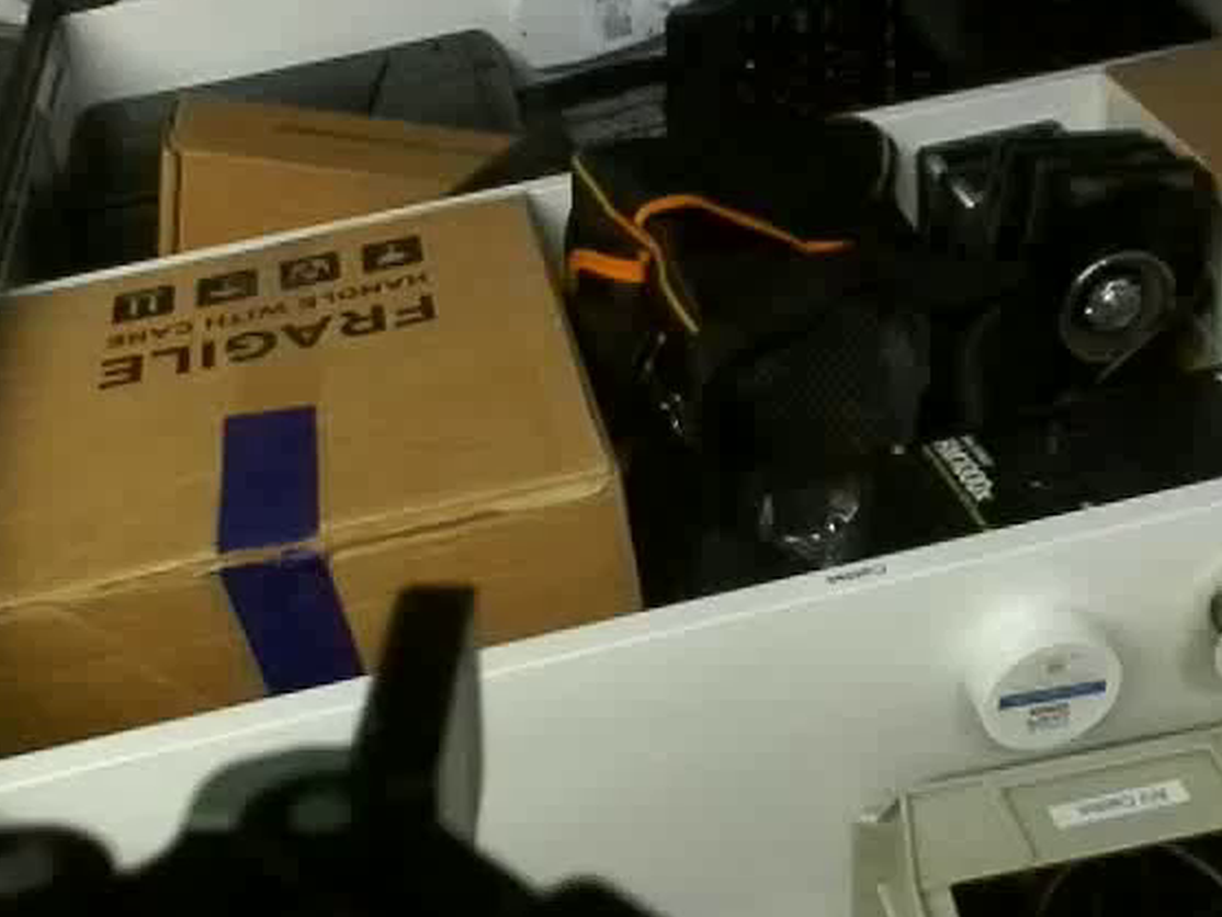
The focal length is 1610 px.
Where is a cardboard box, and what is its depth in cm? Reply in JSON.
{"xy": [273, 167], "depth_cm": 103.9}
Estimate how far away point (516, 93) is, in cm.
128.0
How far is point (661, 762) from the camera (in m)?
0.711
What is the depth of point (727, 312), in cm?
82.6
